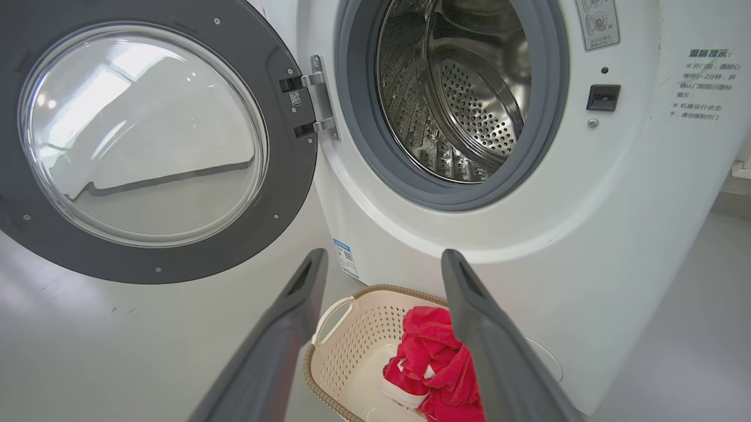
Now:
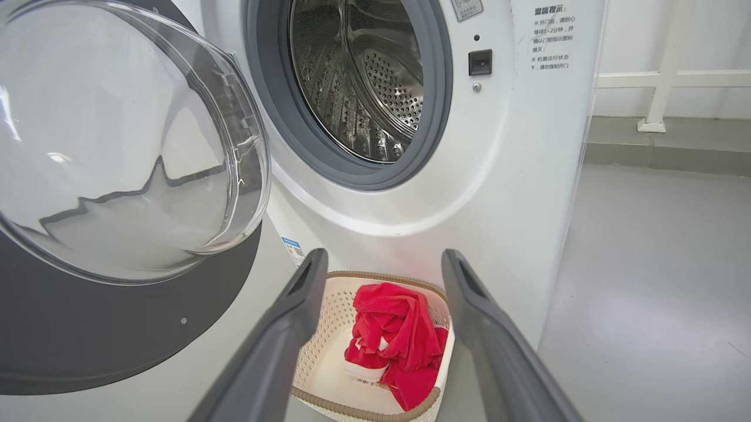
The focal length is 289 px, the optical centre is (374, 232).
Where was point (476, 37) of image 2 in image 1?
[604, 70]
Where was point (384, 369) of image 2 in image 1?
[424, 397]
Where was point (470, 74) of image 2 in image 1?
[588, 108]
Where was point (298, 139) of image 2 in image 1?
[370, 147]
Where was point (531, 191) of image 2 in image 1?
[637, 245]
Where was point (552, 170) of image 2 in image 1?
[670, 227]
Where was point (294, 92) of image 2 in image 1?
[372, 99]
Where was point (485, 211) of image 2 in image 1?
[573, 256]
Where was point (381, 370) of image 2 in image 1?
[421, 398]
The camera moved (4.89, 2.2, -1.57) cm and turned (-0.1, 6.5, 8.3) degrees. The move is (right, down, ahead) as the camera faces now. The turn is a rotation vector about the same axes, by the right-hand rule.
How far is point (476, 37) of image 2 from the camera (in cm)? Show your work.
Same point in image 1: (604, 70)
Lens distortion: too large to triangulate
Depth ~ 27.2 cm
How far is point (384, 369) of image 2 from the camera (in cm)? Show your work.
Same point in image 1: (424, 397)
Lens distortion: small
Without the rotation = (424, 397) rotated by (0.1, -6.5, -8.3) degrees = (414, 387)
Disparity in x = 414 - 384 = 30 px
Pixels from centre = 414 - 374 = 40 px
Depth = (focal length * move right - pixels from centre * move ahead) / disparity = (289 * 4.89 - 40 * (-1.57)) / 30 = (1413.21 - (-62.8)) / 30 = 1476.01 / 30 = 49.2 cm
